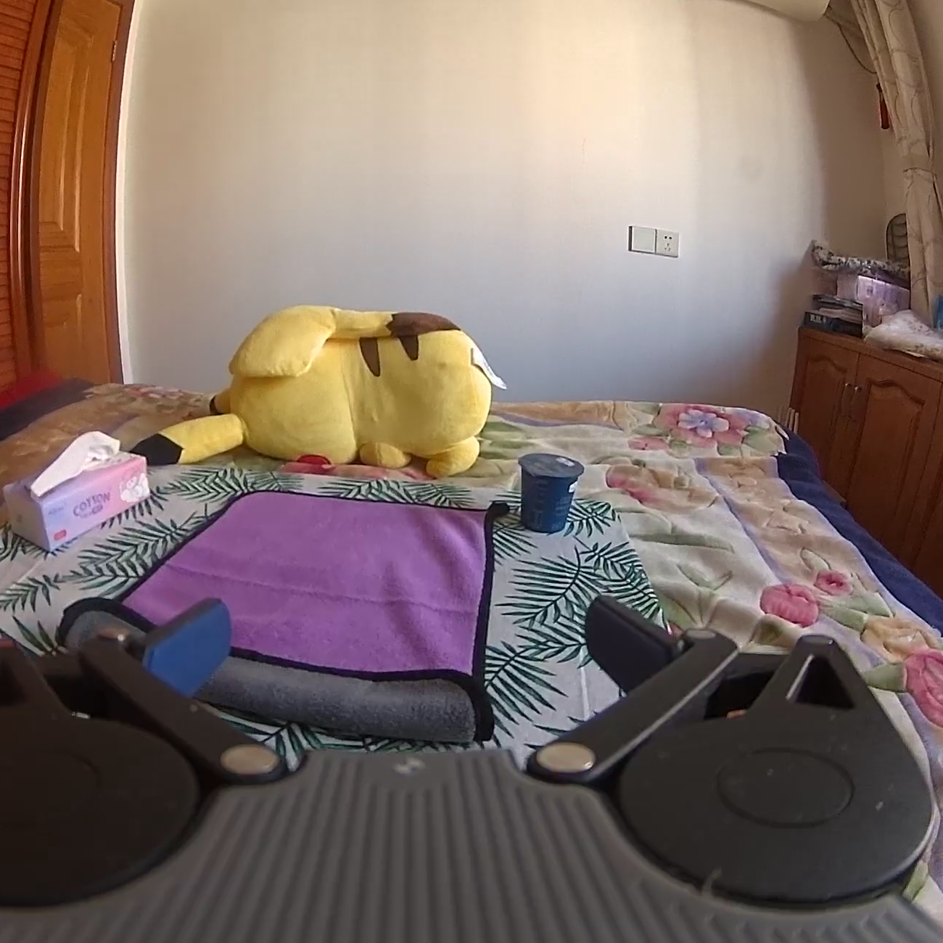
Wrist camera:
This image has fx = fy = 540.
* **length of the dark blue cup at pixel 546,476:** 8.1 centimeters.
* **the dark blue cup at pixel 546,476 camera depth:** 51.5 centimeters.
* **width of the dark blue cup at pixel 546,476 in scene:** 5.2 centimeters.
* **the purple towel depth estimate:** 42.3 centimeters.
